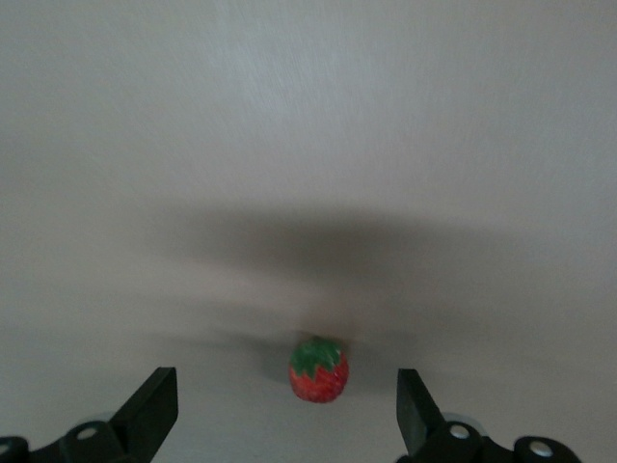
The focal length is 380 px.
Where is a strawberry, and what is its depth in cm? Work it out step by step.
Location: (318, 362)
Edges: (311, 400), (326, 339)
Apparent size = √((326 - 311)² + (400 - 339)²) = 63 px
True size ≈ 3.1 cm
Depth = focal length · true size / apparent size = 380 · 3.1 / 63 = 18.7 cm
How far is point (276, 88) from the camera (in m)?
0.18
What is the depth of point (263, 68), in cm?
17.9
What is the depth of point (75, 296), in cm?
20.4
